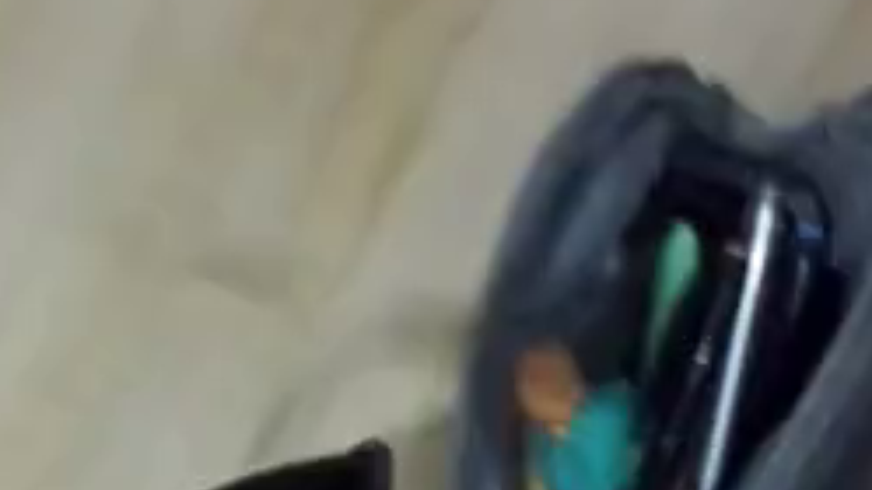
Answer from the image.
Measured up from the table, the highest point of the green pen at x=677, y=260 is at 4.0 cm.
